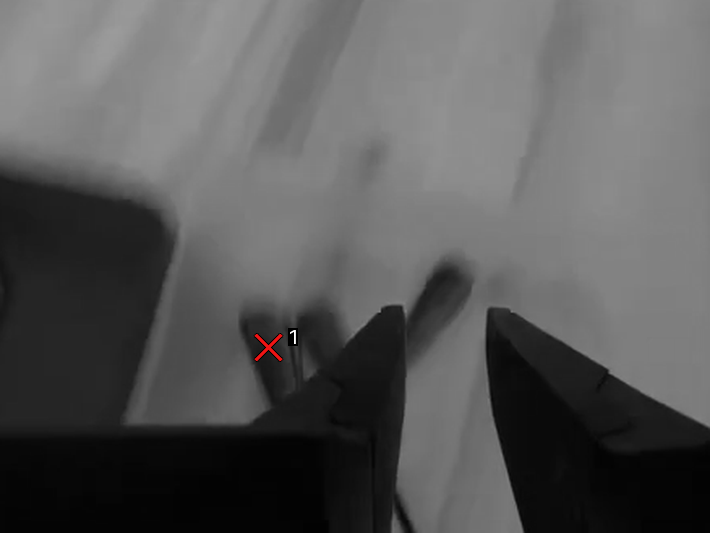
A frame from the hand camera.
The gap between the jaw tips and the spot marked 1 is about 0.15 meters.
